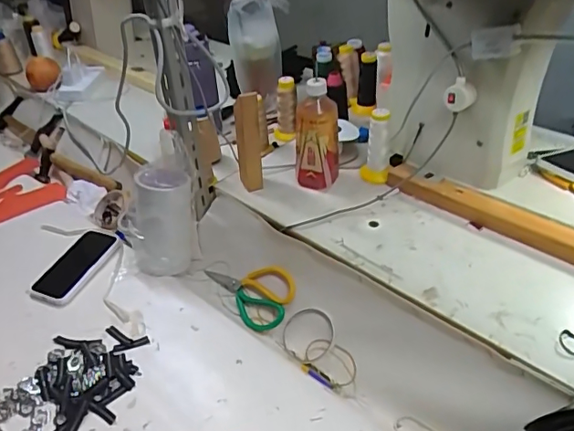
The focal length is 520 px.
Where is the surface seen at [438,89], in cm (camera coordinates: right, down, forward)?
(23.0, -19.2, 81.1)

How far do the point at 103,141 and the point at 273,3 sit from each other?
1.520 ft

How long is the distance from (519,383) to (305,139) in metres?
0.457

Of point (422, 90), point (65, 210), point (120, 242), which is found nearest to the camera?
point (422, 90)

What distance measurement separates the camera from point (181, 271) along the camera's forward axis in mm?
897

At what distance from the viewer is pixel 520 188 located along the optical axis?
84.9 centimetres

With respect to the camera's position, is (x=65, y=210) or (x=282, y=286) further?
(x=65, y=210)

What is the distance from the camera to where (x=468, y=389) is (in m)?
0.656

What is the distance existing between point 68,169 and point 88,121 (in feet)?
0.408

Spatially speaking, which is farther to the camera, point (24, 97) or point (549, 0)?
point (24, 97)

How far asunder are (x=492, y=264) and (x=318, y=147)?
0.308m

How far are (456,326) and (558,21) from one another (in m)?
0.431

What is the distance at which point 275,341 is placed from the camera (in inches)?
31.60

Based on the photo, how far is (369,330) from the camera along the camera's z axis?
0.742 meters

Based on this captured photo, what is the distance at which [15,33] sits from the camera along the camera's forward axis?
1.396 metres

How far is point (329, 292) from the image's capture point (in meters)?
0.782

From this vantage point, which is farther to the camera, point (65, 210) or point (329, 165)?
point (65, 210)

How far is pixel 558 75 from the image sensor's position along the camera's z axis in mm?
1682

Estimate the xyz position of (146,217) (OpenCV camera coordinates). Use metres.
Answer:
(-0.226, 0.004, 0.820)

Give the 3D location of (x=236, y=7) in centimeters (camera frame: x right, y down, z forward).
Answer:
(-9.8, -40.4, 100.4)

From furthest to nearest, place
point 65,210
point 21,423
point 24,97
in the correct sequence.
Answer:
point 24,97 → point 65,210 → point 21,423

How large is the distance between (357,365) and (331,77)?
1.784 ft

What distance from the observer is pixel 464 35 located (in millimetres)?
759
